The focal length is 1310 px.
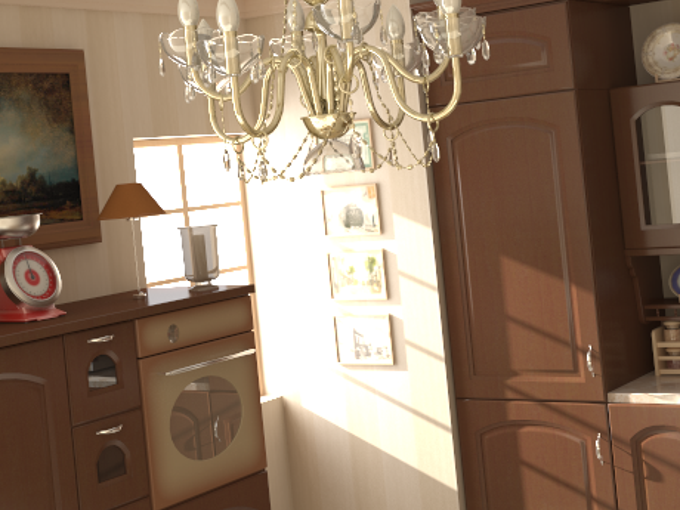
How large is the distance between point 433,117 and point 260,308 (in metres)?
3.62

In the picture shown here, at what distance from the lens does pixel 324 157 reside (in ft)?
6.62

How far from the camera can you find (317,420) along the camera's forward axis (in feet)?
17.8

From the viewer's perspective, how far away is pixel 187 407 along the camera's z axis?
425 cm

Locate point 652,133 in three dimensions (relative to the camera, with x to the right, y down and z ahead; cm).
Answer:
(114, -45, 486)

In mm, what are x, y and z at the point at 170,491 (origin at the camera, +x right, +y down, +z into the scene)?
(-535, 744, 4166)

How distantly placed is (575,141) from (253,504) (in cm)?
170

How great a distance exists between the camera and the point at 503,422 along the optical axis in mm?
4988

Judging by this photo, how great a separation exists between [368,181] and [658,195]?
1.09 m

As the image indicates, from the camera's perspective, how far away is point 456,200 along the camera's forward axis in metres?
5.00

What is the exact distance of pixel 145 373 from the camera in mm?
4087

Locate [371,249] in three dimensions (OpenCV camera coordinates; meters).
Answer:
(0.12, -0.02, 5.17)

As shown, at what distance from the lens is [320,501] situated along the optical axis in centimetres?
545

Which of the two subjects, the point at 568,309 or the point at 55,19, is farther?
the point at 568,309

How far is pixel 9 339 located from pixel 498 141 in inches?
81.5

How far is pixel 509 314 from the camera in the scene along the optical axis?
194 inches

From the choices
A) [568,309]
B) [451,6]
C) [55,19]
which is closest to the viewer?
[451,6]

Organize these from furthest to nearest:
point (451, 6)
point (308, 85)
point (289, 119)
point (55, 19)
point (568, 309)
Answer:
point (289, 119), point (568, 309), point (55, 19), point (308, 85), point (451, 6)

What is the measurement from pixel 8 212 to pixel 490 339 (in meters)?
1.86

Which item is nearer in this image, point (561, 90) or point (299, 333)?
point (561, 90)

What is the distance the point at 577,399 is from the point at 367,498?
100cm

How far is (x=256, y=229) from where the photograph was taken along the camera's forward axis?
5480 mm

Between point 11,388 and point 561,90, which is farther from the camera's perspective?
point 561,90
